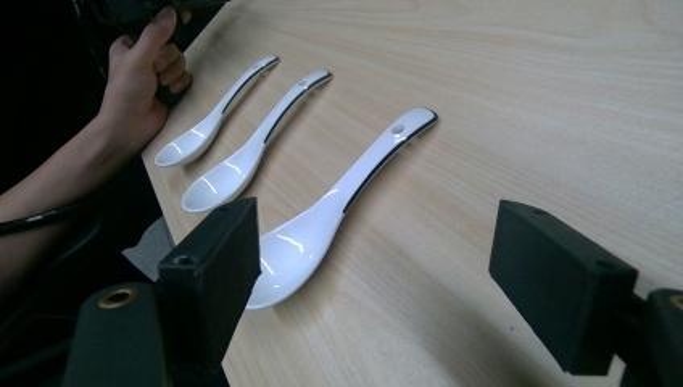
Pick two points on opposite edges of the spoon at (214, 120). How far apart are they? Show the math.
Actual span ~ 12.9 cm
Edge pixels: (166, 165), (278, 61)
Apparent span = sqrt((278 - 166)**2 + (165 - 61)**2) = 153 px
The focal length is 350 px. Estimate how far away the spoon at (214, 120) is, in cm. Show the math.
Distance from the camera = focal length * actual span / apparent span = 350 * 12.9 / 153 = 29.5 cm
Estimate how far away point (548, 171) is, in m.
0.135
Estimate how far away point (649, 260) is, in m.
0.106
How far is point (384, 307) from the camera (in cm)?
14.5
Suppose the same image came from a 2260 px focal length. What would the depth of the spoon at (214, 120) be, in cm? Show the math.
Distance from the camera = focal length * actual span / apparent span = 2260 * 12.9 / 153 = 190.5 cm
